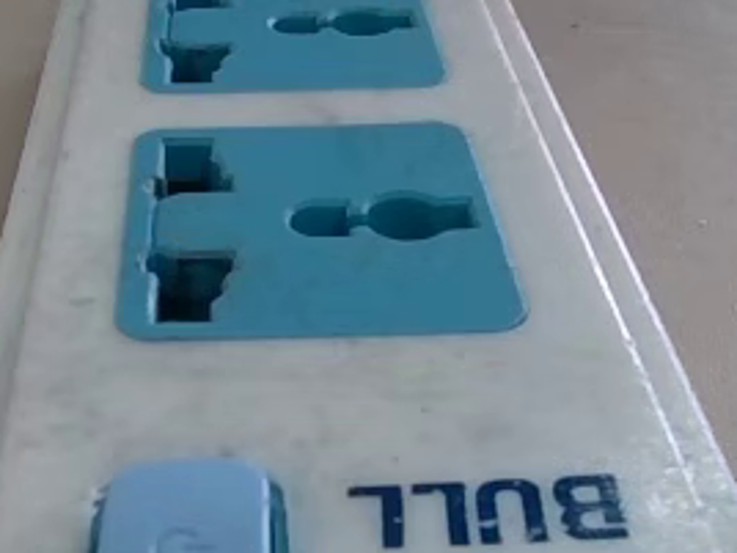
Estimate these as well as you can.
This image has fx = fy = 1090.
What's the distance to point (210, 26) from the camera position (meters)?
0.133 meters from the camera.

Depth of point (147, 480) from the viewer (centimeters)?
Around 6.9 centimeters.

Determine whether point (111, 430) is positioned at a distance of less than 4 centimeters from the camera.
no

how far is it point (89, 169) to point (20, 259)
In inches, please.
I get 0.6 inches.

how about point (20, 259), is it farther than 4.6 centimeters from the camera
yes

